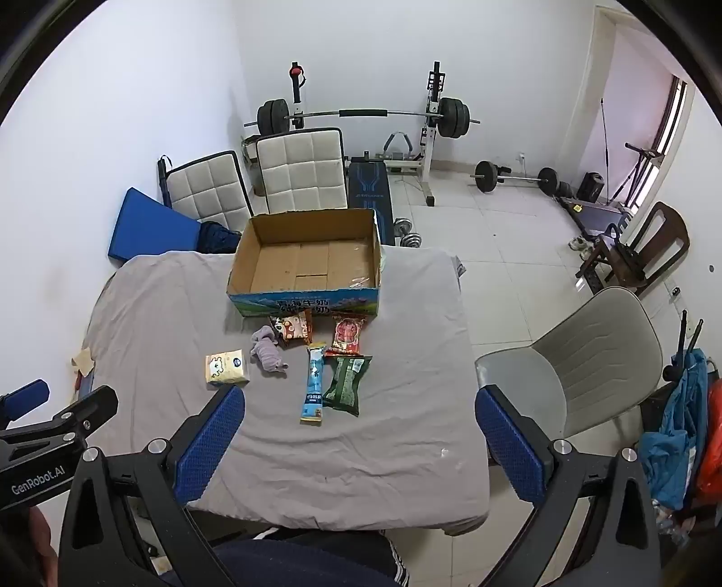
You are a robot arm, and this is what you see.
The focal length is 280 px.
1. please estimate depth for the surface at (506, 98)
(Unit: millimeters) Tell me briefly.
From where the picture was taken, the surface at (506, 98) is about 1437 millimeters away.
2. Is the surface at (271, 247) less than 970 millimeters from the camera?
yes
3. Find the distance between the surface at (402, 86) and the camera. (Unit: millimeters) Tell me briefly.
The range from the camera to the surface at (402, 86) is 1479 millimeters.
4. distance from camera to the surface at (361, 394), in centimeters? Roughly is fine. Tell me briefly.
The distance from the camera to the surface at (361, 394) is 39 centimeters.
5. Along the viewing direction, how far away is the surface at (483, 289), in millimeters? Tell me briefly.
From the lens, the surface at (483, 289) is about 1401 millimeters away.
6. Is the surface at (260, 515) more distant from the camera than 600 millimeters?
no
